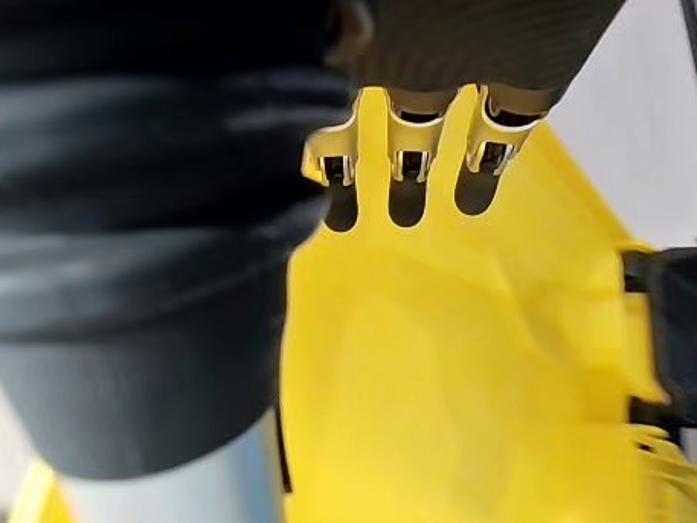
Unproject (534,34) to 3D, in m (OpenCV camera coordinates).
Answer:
(0.028, -0.034, 0.066)

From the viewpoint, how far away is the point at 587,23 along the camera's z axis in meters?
0.066

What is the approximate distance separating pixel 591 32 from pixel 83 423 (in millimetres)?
88

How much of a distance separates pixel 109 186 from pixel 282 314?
2.7cm

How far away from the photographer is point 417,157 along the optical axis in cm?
14.6

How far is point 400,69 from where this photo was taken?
74 millimetres

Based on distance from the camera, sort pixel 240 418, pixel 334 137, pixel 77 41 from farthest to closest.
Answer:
1. pixel 334 137
2. pixel 240 418
3. pixel 77 41

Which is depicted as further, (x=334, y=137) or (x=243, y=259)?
(x=334, y=137)

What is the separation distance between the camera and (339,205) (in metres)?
0.165

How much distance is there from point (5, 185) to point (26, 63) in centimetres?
1.1

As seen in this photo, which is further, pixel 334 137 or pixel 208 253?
pixel 334 137

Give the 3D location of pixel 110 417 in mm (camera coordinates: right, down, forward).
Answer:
(-26, 17, 54)

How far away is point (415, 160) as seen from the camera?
0.486 feet

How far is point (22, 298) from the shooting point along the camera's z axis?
1.85 inches

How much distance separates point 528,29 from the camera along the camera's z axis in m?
0.065

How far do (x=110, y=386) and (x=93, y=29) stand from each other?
0.036 meters

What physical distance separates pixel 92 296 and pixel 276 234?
0.064 feet

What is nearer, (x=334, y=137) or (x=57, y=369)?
(x=57, y=369)

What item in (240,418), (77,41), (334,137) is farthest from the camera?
(334,137)

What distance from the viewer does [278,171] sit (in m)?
0.054

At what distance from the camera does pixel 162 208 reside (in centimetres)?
4.7

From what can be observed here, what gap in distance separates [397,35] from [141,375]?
56 mm

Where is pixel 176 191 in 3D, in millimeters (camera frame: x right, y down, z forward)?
(-17, -7, 47)
